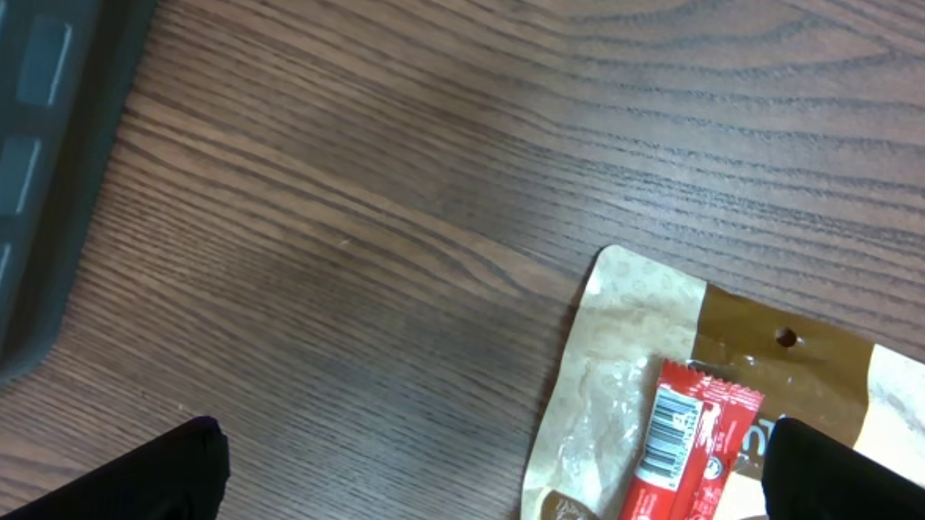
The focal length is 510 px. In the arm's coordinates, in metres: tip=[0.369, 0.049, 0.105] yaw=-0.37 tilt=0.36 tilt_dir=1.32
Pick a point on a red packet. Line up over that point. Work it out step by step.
Red packet: at (704, 409)
Spot straight below the gripper: (499, 325)
Error right in the image ≈ 0.070 m
Error up in the image ≈ -0.021 m
Image right, in the arm's axes = (cos(yaw), sin(yaw)) = (cos(-0.37), sin(-0.37)) = (0.932, -0.362)
Image up, in the arm's axes = (-sin(yaw), cos(yaw)) = (0.362, 0.932)
Move = error right × image right + error up × image up = 0.070 × (0.932, -0.362) + (-0.021) × (0.362, 0.932) = (0.058, -0.045) m
New position = tip + move = (0.369, 0.049) + (0.058, -0.045) = (0.427, 0.004) m
Distance to move = √(0.058² + (-0.045)²) = 0.073 m
Lined up to begin with (within 0.02 m)? 0.073 ≥ 0.02, so no
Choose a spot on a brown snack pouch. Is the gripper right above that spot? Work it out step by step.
Brown snack pouch: at (886, 404)
Spot straight below the gripper: (499, 325)
Error right in the image ≈ 0.146 m
Error up in the image ≈ -0.026 m
Image right, in the arm's axes = (cos(yaw), sin(yaw)) = (cos(-0.37), sin(-0.37)) = (0.932, -0.362)
Image up, in the arm's axes = (-sin(yaw), cos(yaw)) = (0.362, 0.932)
Move = error right × image right + error up × image up = 0.146 × (0.932, -0.362) + (-0.026) × (0.362, 0.932) = (0.127, -0.077) m
New position = tip + move = (0.369, 0.049) + (0.127, -0.077) = (0.496, -0.028) m
Distance to move = √(0.127² + (-0.077)²) = 0.149 m
Lined up (within 0.02 m)? 0.149 ≥ 0.02, so no
